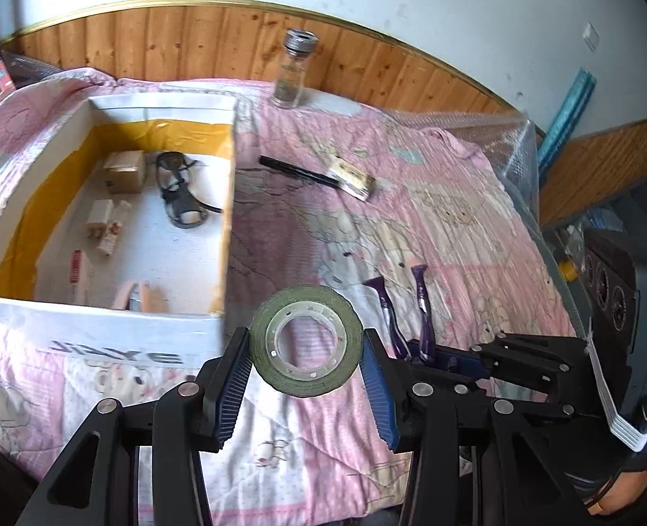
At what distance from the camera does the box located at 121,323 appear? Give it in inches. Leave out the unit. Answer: 5.6
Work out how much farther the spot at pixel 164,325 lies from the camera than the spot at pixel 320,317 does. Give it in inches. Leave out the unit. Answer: 1.3
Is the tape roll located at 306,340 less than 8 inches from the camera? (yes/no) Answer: No.
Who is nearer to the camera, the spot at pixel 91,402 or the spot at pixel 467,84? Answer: spot at pixel 91,402
